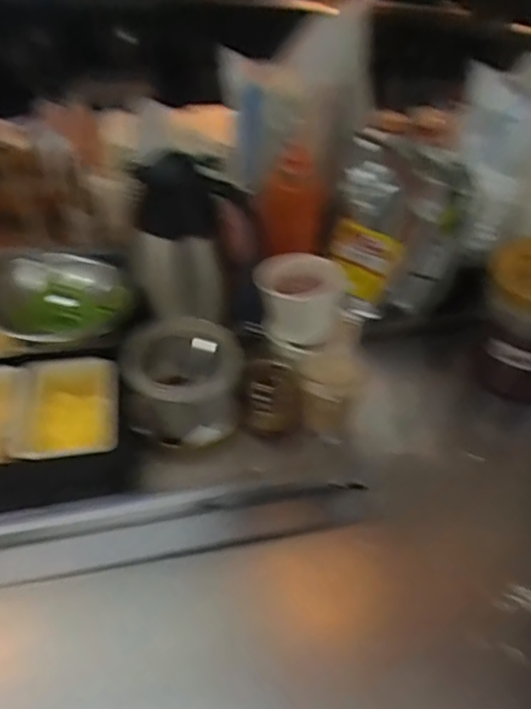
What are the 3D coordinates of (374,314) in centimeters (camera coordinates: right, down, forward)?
(15.8, -5.7, 81.7)

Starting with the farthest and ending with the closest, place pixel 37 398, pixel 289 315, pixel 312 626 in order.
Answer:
1. pixel 312 626
2. pixel 289 315
3. pixel 37 398

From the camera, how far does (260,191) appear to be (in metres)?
0.694

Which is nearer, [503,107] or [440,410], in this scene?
[503,107]

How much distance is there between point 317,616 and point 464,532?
0.336m

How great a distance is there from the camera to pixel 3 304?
0.641 metres

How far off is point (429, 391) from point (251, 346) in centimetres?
29.3

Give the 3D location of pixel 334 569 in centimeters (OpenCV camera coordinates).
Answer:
(12.3, 38.2, 100.5)

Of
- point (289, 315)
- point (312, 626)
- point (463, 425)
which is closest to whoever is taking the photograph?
point (289, 315)

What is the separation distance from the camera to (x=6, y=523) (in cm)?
64.5

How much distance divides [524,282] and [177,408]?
457 mm

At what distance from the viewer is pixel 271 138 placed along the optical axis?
0.711 metres

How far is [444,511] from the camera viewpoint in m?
0.906

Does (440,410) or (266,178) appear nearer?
(266,178)

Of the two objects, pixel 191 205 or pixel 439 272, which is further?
pixel 439 272

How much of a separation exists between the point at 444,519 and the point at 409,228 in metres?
0.472

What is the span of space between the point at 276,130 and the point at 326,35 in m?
0.129

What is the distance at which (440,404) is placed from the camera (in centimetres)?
83.4

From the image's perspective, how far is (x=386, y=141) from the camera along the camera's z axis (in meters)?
0.695

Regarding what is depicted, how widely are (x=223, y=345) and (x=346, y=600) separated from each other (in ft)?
1.958

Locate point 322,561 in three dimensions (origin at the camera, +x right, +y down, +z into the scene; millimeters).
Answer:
(103, 370, 1014)

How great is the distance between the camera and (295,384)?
676mm

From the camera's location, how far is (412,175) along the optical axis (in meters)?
0.697
